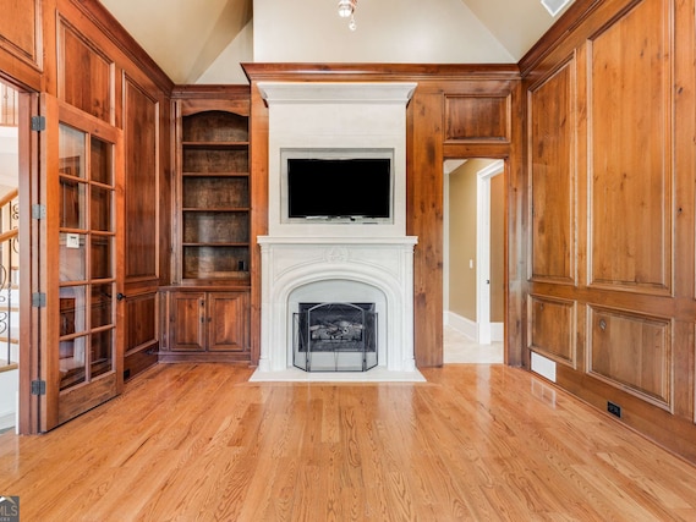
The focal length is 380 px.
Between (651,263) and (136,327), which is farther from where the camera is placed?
(136,327)

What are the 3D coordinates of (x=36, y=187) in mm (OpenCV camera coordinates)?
(-2041, -480, 2393)

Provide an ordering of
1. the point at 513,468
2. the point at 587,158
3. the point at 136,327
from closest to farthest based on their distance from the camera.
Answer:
the point at 513,468 < the point at 587,158 < the point at 136,327

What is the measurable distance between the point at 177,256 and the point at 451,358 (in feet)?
11.2

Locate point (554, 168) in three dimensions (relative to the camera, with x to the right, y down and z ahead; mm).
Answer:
(1902, -859, 3583)

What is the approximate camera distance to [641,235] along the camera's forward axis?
8.54 ft

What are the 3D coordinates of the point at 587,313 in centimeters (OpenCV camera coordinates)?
(192, 42, 312)

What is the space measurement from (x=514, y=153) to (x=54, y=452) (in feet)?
15.1

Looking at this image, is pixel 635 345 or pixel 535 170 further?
pixel 535 170

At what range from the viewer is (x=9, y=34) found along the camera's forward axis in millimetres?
2176

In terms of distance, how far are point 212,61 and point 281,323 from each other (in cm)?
315

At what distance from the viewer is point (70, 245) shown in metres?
2.65

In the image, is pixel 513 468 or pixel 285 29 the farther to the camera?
pixel 285 29

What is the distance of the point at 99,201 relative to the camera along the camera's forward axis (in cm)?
293

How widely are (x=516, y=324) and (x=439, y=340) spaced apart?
830 millimetres

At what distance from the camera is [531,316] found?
3.94 metres

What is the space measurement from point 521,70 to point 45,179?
438 cm

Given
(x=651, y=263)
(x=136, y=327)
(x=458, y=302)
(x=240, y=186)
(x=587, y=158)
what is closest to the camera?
(x=651, y=263)

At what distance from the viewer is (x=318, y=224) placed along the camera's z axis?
388cm

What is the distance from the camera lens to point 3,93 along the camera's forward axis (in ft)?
18.6

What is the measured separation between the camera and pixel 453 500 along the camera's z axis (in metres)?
1.85

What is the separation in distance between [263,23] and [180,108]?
1327 millimetres

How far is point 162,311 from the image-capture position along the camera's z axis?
413 centimetres
